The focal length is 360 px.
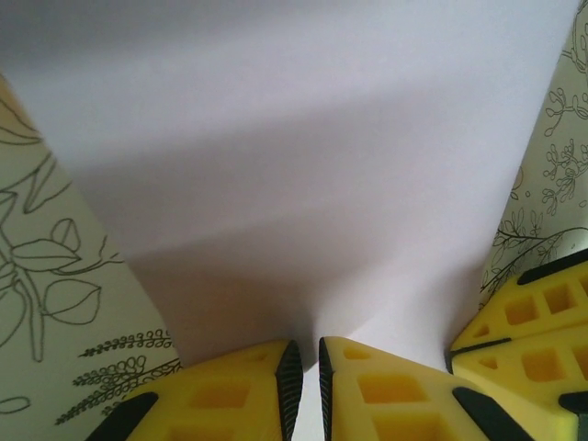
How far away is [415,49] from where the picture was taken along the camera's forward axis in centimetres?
9.0

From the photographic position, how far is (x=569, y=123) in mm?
139

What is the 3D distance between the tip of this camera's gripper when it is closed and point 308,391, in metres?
0.01

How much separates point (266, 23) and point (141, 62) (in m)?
0.03

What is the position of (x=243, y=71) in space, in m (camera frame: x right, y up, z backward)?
(-0.010, 0.029, -0.070)

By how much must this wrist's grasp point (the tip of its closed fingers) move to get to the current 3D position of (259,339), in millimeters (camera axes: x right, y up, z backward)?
(-11, 6, 7)

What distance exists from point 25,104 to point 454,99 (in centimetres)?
10.0

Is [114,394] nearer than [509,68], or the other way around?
[114,394]

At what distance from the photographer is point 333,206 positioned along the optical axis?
8.8cm

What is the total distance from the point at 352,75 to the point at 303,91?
1.4 cm

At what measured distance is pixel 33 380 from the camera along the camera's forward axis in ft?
0.21

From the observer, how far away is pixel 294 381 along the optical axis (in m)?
0.09

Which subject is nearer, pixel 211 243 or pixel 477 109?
pixel 211 243

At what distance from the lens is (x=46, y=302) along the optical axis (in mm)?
63

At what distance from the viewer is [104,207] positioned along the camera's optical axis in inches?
2.51

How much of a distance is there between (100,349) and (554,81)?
0.534 ft

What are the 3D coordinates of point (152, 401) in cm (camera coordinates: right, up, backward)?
(-2.5, -3.1, -6.0)

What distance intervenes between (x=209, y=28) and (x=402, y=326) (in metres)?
0.10

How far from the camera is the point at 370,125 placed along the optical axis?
0.09 metres

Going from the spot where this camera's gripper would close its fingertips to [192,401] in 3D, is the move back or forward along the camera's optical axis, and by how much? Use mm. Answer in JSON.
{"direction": "back", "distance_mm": 30}

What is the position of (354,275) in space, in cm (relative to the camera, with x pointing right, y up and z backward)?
(1.5, -1.5, -9.7)

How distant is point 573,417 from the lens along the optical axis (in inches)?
3.49

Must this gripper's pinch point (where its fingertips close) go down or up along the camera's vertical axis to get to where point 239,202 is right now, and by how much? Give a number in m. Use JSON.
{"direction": "up", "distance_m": 0.038}

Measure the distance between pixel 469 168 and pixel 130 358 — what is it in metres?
0.11
